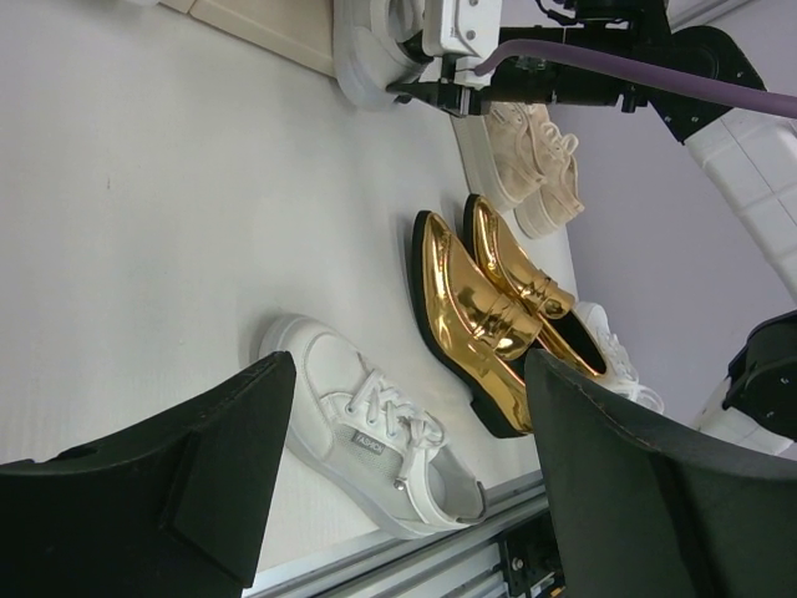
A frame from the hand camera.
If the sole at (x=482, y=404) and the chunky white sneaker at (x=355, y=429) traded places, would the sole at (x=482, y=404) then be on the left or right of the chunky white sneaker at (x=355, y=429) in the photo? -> Left
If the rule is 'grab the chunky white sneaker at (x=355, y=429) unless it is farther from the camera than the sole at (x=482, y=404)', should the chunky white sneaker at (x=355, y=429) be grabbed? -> Yes
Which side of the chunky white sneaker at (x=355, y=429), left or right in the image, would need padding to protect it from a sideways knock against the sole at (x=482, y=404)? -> Right
